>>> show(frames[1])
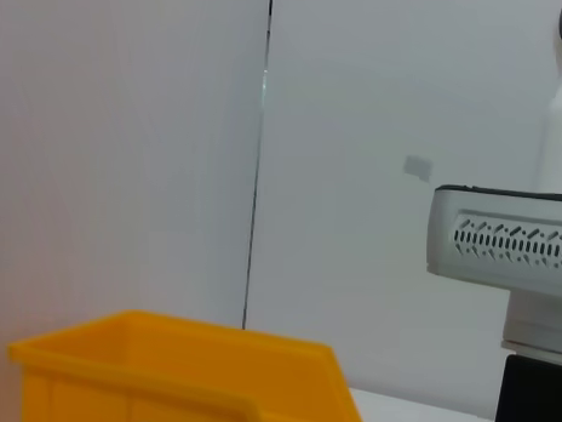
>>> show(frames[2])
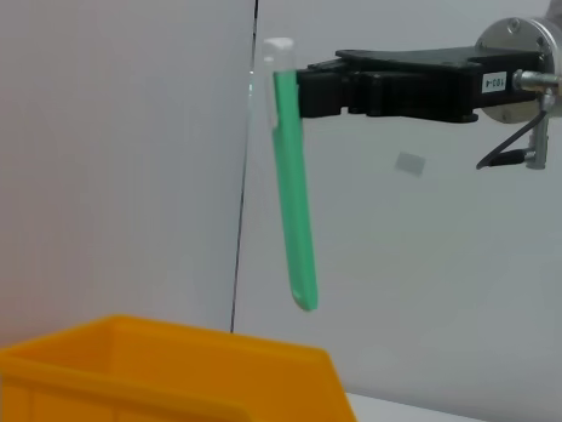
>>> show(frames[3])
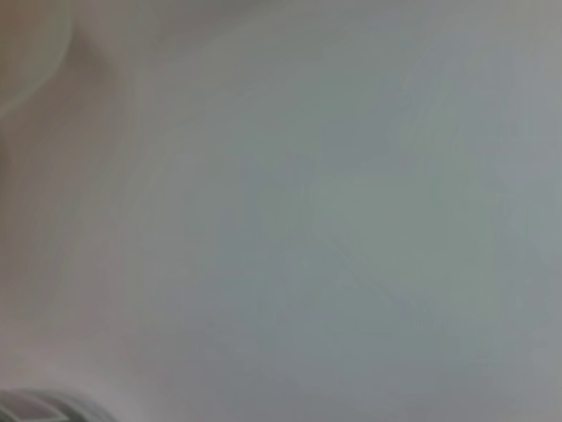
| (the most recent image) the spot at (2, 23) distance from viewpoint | 23 centimeters. |
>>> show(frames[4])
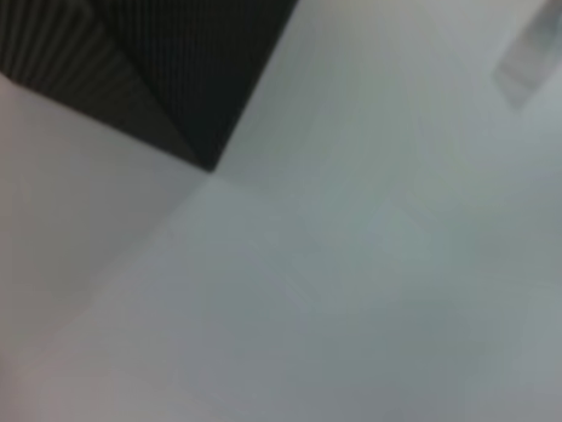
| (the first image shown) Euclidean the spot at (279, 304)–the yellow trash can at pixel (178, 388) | 44 centimeters. |
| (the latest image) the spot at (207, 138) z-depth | 21 centimeters. |
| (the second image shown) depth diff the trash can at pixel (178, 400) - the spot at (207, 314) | -41 centimeters. |
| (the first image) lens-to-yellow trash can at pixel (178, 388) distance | 45 centimeters. |
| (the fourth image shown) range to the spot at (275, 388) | 21 centimeters. |
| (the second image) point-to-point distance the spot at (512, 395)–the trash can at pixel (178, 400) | 46 centimeters. |
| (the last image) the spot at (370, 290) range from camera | 21 centimeters. |
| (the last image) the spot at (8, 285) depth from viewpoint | 22 centimeters. |
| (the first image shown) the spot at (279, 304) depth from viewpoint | 89 centimeters. |
